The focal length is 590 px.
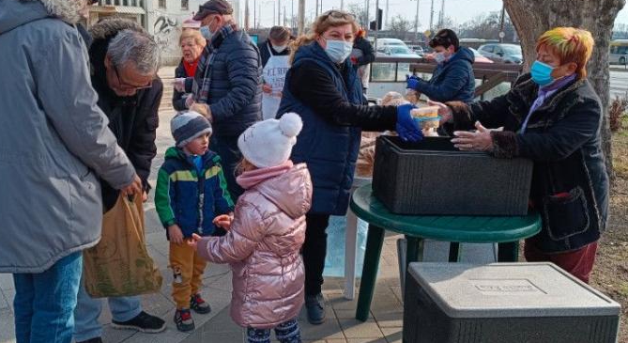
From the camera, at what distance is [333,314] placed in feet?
11.4

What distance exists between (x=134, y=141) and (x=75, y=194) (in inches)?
30.0

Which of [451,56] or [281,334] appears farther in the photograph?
[451,56]

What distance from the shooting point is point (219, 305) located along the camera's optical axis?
3.55m

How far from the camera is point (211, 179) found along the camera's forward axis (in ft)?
9.83

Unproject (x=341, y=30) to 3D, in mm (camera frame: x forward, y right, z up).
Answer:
(3032, 141, 731)

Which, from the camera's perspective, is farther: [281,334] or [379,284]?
[379,284]

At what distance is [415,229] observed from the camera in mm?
2424

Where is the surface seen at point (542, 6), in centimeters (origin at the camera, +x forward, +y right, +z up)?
(531, 207, 150)

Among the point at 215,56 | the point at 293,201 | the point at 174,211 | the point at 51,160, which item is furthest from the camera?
the point at 215,56

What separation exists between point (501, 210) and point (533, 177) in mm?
282

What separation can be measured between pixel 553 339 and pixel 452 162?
2.69 feet

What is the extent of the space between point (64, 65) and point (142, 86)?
2.03ft

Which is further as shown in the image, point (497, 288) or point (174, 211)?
point (174, 211)

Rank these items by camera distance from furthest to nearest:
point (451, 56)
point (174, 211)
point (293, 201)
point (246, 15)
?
point (246, 15) → point (451, 56) → point (174, 211) → point (293, 201)

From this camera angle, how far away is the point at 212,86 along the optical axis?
379cm

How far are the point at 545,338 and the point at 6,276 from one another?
3.35m

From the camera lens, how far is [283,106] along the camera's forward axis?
3140 mm

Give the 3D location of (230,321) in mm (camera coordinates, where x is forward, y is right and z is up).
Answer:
(3319, -473, -850)

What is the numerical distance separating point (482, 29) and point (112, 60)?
270 feet

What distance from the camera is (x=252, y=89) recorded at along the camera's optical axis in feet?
12.2

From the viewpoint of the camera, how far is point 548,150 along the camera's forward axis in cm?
248

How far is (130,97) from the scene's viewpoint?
8.65 ft
